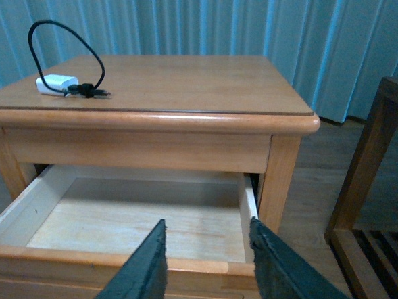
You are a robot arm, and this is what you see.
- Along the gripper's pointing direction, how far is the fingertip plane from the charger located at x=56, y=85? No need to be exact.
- 32 cm
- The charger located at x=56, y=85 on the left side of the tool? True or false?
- true
